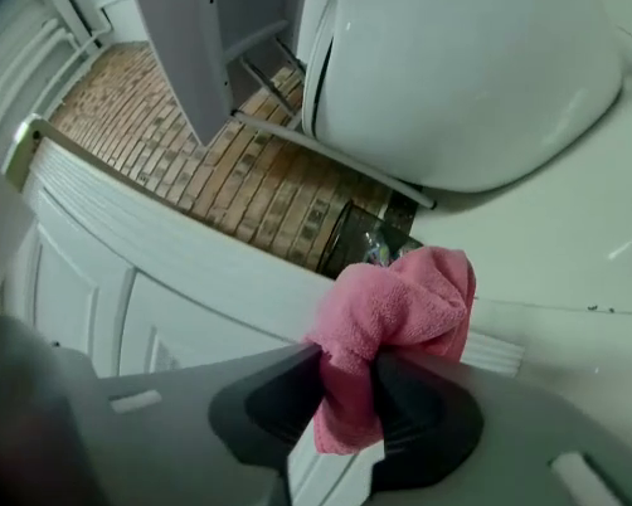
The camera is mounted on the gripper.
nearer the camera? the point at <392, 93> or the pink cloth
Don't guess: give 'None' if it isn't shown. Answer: The pink cloth
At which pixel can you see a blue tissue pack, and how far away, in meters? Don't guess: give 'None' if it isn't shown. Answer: None
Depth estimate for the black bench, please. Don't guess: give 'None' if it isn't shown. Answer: None
